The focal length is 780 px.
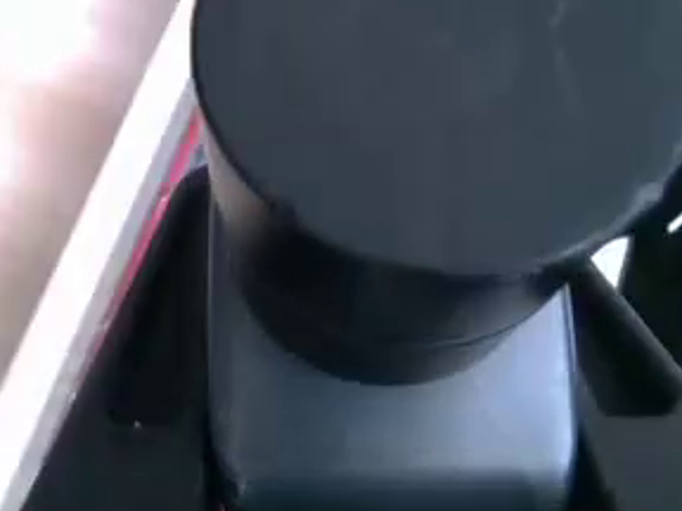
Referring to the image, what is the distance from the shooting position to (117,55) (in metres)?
0.654

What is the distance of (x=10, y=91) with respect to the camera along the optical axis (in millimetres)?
623

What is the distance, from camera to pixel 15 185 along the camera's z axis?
613 millimetres

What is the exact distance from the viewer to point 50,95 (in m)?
0.631
